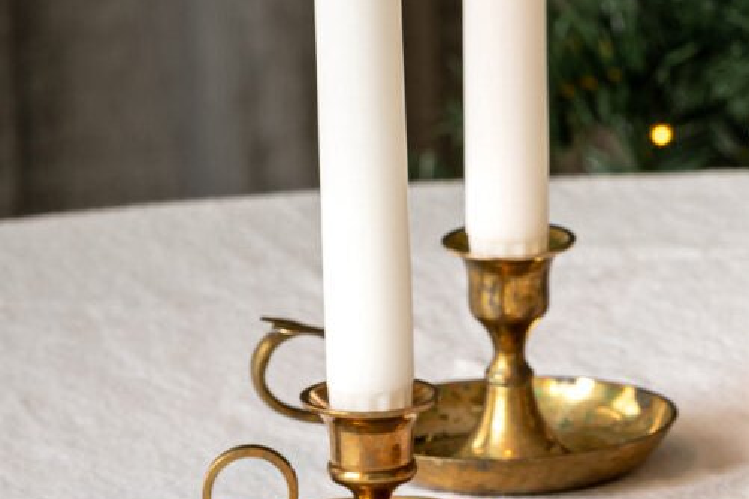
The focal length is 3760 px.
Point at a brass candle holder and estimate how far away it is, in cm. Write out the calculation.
Location: (512, 396)
Endpoints: (268, 317), (658, 442)
Size in the image = √((658 − 268)² + (442 − 317)²) = 410 px
Actual size ≈ 11.3 cm
Distance from the camera = focal length × actual size ÷ size in the image = 3760 × 11.3 ÷ 410 = 103.6 cm
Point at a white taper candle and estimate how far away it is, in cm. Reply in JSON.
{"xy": [361, 93], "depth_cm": 93.2}
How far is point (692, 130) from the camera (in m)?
1.851
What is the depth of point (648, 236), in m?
1.309
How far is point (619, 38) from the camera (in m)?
1.835
